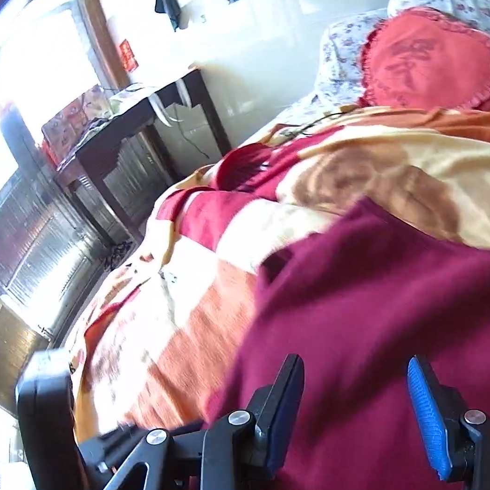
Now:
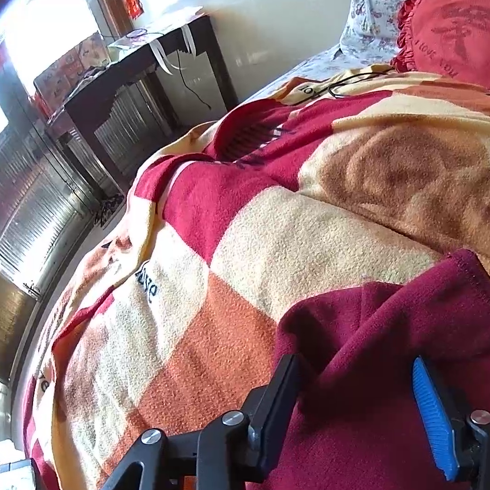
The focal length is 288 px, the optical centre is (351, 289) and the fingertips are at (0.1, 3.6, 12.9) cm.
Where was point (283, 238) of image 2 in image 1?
[265, 226]
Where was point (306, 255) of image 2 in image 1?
[279, 233]
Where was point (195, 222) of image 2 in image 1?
[205, 229]
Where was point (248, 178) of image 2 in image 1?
[242, 196]
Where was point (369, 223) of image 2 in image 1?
[321, 211]
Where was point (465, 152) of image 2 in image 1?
[391, 157]
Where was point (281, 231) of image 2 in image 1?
[265, 223]
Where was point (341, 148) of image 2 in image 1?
[305, 170]
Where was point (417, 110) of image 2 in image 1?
[356, 135]
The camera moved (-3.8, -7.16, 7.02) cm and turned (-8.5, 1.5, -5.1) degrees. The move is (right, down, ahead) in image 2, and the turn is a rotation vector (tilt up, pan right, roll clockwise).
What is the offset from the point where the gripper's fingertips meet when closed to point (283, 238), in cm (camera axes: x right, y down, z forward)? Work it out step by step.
Match in image 1: (265, 226)
Lens distortion: small
Corrected for the turn = (265, 226) rotated by (8.5, -1.5, 5.1) degrees = (261, 170)
Disparity in y = 170 - 238 = -68 px
Pixels from centre = 170 - 289 = -119 px
Depth = (focal length * move down - pixels from centre * move ahead) / disparity = (288 * (-7.16) - (-119) * 7.02) / (-68) = (-2062.08 - (-835.38)) / (-68) = -1226.7 / (-68) = 18.0 cm
Right of the camera: about -4.3 cm
Down from the camera: about -3.3 cm
From the fingertips = (right, down, depth) - fingertips = (-4.3, -3.3, 18.0) - (0.1, 3.6, 12.9) = (-4.4, -6.9, 5.1) cm
Is that point where the fingertips would close? no
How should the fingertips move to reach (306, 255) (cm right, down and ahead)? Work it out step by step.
Match in image 1: (279, 233)
Lens distortion: small
Corrected for the turn = (279, 233) rotated by (8.5, -1.5, 5.1) degrees = (275, 180)
Disparity in y = 180 - 255 = -75 px
Pixels from centre = 180 - 289 = -109 px
Depth = (focal length * move down - pixels from centre * move ahead) / disparity = (288 * (-7.16) - (-109) * 7.02) / (-75) = (-2062.08 - (-765.18)) / (-75) = -1296.9 / (-75) = 17.3 cm
Right of the camera = (x - centre x) * depth / focal length = (306 - 351) * 17.3 / 288 = -2.7 cm
Down from the camera = (y - centre y) * depth / focal length = (255 - 289) * 17.3 / 288 = -2.0 cm
From the fingertips = (right, down, depth) - fingertips = (-2.7, -2.0, 17.3) - (0.1, 3.6, 12.9) = (-2.8, -5.6, 4.4) cm
Is that point where the fingertips would close? no
